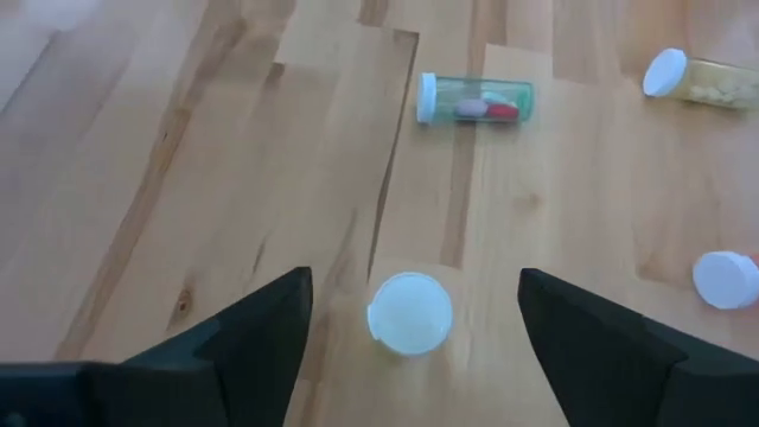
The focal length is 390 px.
Does hugging the right side of the frame give more or less clearance from the cap located at (726, 272) than hugging the left side? -> less
If you stood behind the camera looking the way it points, which hand would be on the side of the white-capped yellow bottle located at (700, 81): left or right? -> right
If a wipe transition reveals the image starting from the right edge, is the gripper revealed before or after the cap located at (726, 272)? -> after
